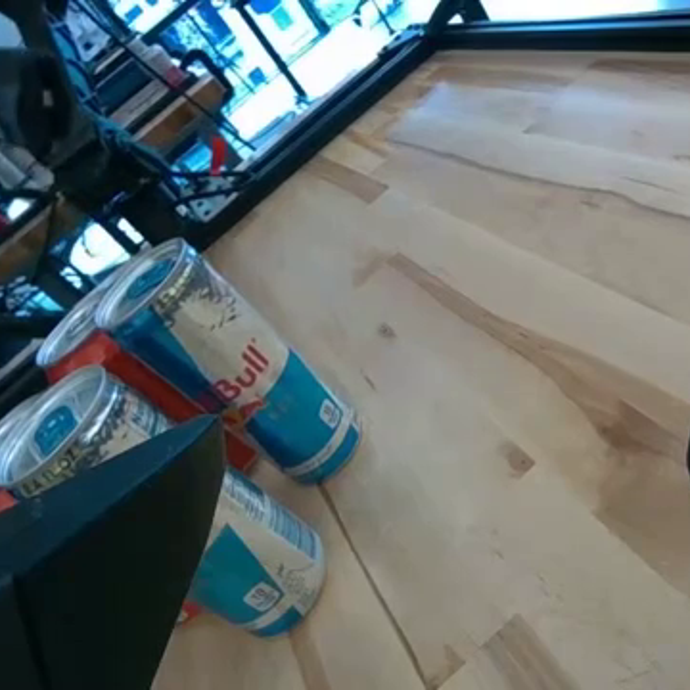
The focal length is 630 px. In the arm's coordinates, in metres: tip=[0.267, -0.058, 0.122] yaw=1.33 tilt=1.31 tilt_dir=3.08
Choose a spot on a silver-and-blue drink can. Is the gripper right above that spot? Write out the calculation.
Silver-and-blue drink can: at (175, 313)
Going straight down, the gripper lands: below the picture
Error right in the picture ~ -0.126 m
Error up in the picture ~ 0.134 m
Picture right, in the arm's axes = (cos(yaw), sin(yaw)) = (cos(1.33), sin(1.33)) = (0.238, 0.971)
Picture up, in the arm's axes = (-sin(yaw), cos(yaw)) = (-0.971, 0.238)
Move = error right * picture right + error up * picture up = -0.126 * (0.238, 0.971) + 0.134 * (-0.971, 0.238) = (-0.160, -0.090) m
Goal = tip + move = (0.267, -0.058) + (-0.160, -0.090) = (0.107, -0.148) m
Distance to move = sqrt((-0.160)**2 + (-0.090)**2) = 0.184 m
Lined up (within 0.02 m)? 0.184 >= 0.02, so no
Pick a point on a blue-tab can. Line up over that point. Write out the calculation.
Blue-tab can: at (261, 574)
Going straight down, the gripper lands: below the picture
Error right in the picture ~ -0.141 m
Error up in the picture ~ 0.068 m
Picture right, in the arm's axes = (cos(yaw), sin(yaw)) = (cos(1.33), sin(1.33)) = (0.238, 0.971)
Picture up, in the arm's axes = (-sin(yaw), cos(yaw)) = (-0.971, 0.238)
Move = error right * picture right + error up * picture up = -0.141 * (0.238, 0.971) + 0.068 * (-0.971, 0.238) = (-0.100, -0.121) m
Goal = tip + move = (0.267, -0.058) + (-0.100, -0.121) = (0.167, -0.179) m
Distance to move = sqrt((-0.100)**2 + (-0.121)**2) = 0.157 m
Lined up before the move (within 0.02 m)? 0.157 >= 0.02, so no
